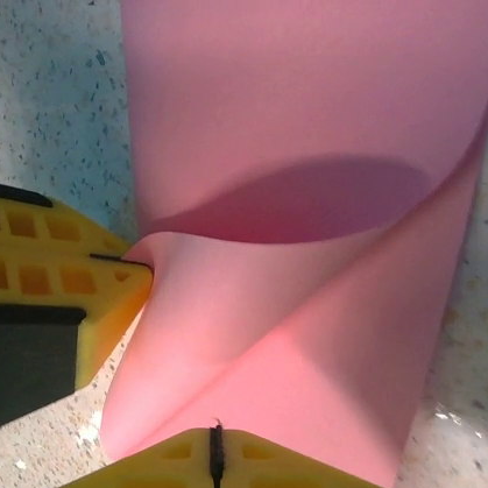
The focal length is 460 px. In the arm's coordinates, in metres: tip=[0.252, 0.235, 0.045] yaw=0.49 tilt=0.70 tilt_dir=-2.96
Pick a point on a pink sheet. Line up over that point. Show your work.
Pink sheet: pixel (306, 133)
Where the gripper would land: (302, 388)
Offset right in the picture ≈ -0.002 m
Offset up in the picture ≈ 0.064 m
Picture right, in the arm's axes = (cos(yaw), sin(yaw)) = (cos(0.49), sin(0.49)) = (0.882, 0.471)
Picture up, in the arm's axes = (-sin(yaw), cos(yaw)) = (-0.471, 0.882)
Move = offset right × picture right + offset up × picture up = -0.002 × (0.882, 0.471) + 0.064 × (-0.471, 0.882) = (-0.032, 0.056) m
Goal = tip + move = (0.252, 0.235) + (-0.032, 0.056) = (0.220, 0.291) m
Distance to move = √((-0.032)² + 0.056²) = 0.064 m
Already lined up (within 0.02 m)? 0.064 ≥ 0.02, so no
